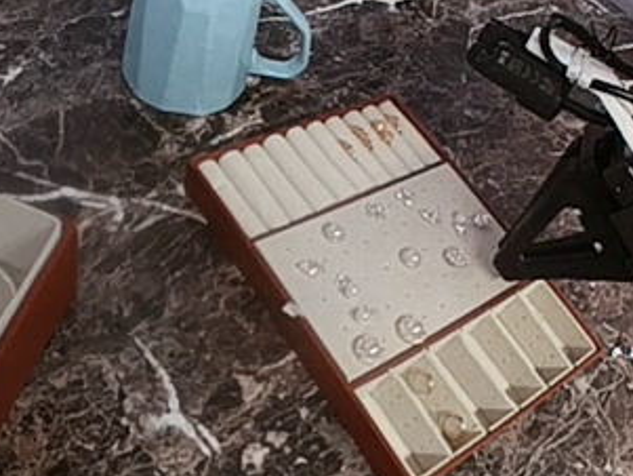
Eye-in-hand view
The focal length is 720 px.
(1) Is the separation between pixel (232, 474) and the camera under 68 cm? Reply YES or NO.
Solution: YES
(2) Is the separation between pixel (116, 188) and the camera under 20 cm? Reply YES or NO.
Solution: NO
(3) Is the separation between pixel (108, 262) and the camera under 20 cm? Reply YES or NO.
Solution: NO
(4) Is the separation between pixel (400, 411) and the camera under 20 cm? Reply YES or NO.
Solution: NO
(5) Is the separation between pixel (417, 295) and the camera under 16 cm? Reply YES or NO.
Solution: NO
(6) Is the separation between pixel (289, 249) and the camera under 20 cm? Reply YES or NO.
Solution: NO
